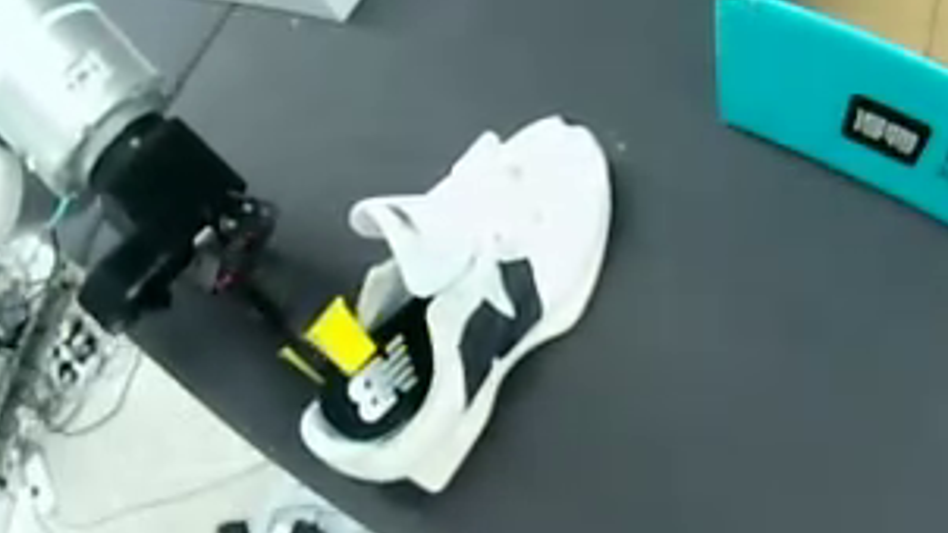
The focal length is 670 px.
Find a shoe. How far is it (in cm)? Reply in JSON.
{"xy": [478, 268], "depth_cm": 40.6}
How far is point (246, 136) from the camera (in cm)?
62.9
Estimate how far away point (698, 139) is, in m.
0.48
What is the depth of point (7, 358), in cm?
164.4
